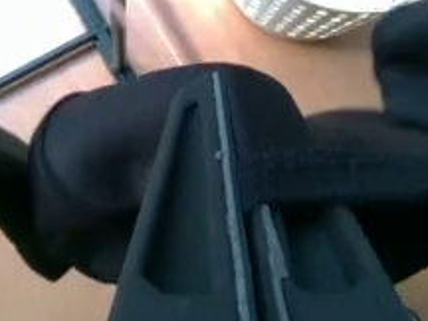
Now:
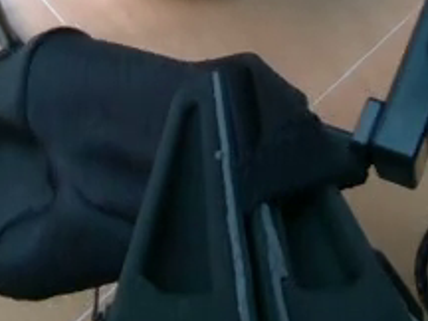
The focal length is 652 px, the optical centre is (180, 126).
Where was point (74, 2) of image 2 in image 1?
[188, 34]
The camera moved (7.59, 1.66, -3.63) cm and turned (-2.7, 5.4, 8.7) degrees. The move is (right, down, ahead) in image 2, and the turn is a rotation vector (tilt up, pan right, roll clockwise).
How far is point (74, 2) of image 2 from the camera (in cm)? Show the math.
Same point in image 1: (188, 34)
Lens distortion: small
With the camera's turn undone = (188, 34) rotated by (2.7, -5.4, -8.7) degrees = (110, 7)
Shift in x = 110 − 74 = 36 px
Pixels from centre = 110 − 180 = -70 px
Depth = (focal length × move right − pixels from centre × move ahead) ÷ shift = (652 × 7.59 − (-70) × (-3.63)) ÷ 36 = (4948.68 − 254.1) ÷ 36 = 4694.58 ÷ 36 = 130.4 cm
